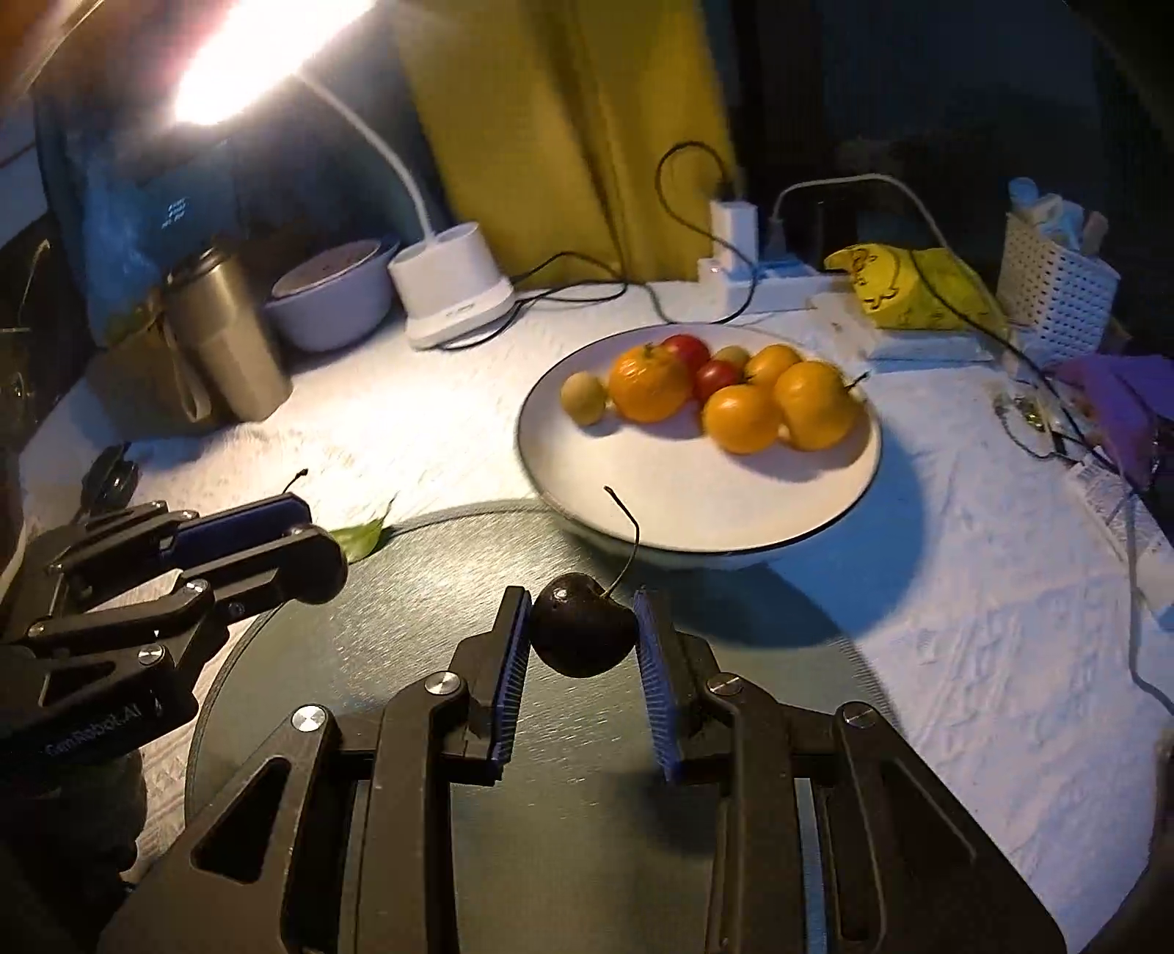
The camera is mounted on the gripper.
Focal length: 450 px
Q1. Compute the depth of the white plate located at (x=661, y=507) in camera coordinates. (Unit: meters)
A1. 0.202 m

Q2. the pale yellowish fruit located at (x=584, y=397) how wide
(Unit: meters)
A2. 0.027 m

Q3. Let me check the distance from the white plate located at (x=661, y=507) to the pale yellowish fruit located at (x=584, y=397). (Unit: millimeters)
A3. 74 mm

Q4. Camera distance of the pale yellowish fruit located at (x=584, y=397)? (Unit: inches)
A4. 9.3 in

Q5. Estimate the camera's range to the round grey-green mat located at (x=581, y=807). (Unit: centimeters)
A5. 12.2 cm

